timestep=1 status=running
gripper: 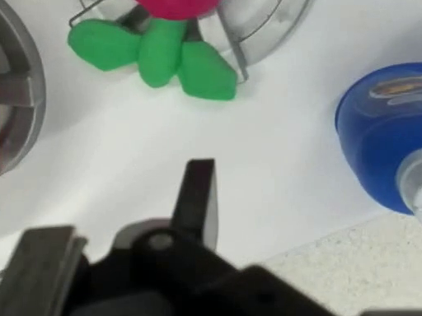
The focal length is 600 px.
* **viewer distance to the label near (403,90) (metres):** 0.271
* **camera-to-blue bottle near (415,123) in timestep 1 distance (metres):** 0.237
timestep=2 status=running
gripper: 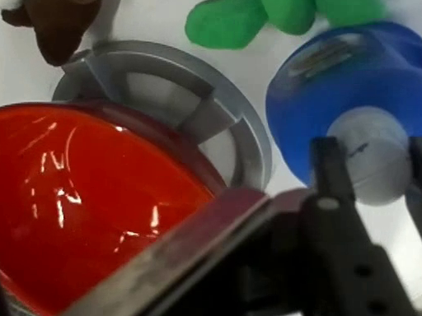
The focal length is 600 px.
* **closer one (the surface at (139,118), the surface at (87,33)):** surface at (139,118)
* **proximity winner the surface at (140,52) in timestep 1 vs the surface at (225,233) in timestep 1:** surface at (140,52) in timestep 1
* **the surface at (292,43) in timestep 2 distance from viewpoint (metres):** 0.293
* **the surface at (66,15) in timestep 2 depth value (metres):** 0.291
